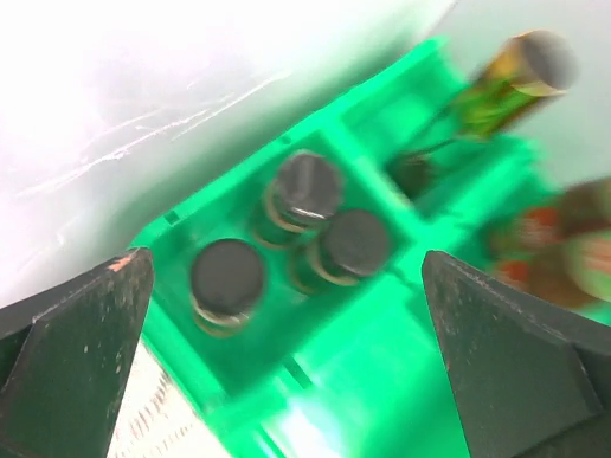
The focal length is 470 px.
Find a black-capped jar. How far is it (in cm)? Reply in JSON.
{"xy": [227, 272], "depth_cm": 24.4}
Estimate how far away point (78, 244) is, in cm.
27.9
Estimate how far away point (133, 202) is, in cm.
28.8
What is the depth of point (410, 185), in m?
0.387
